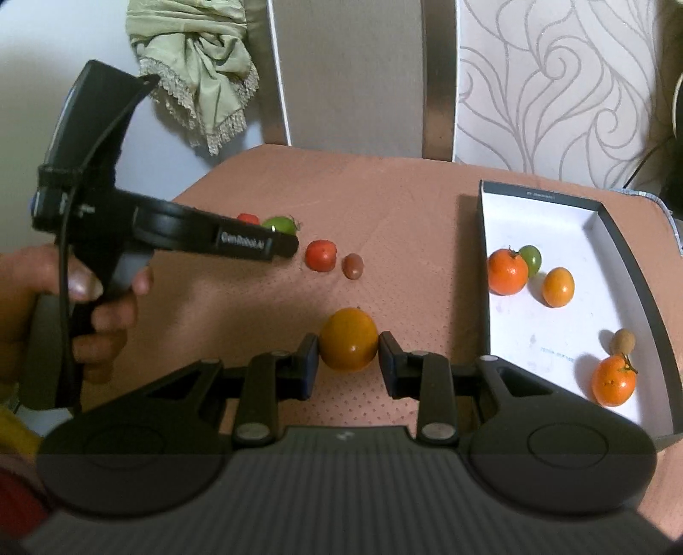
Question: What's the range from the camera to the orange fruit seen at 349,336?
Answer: 133 millimetres

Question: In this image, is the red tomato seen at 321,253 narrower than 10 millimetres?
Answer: nope

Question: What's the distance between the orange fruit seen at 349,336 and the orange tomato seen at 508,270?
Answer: 172 millimetres

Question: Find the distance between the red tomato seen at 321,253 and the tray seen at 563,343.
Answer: 229 millimetres

